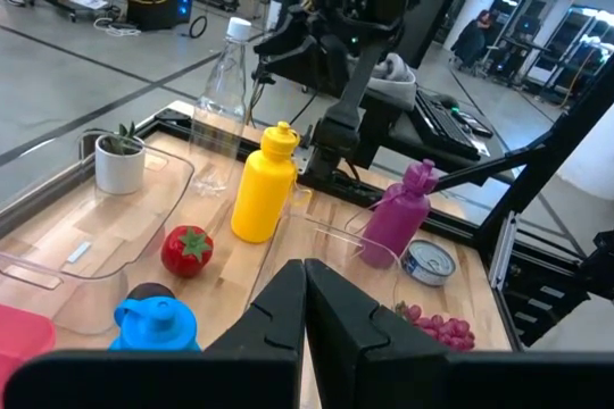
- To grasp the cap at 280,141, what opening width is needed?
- about 5 cm
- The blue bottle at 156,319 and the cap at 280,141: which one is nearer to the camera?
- the blue bottle
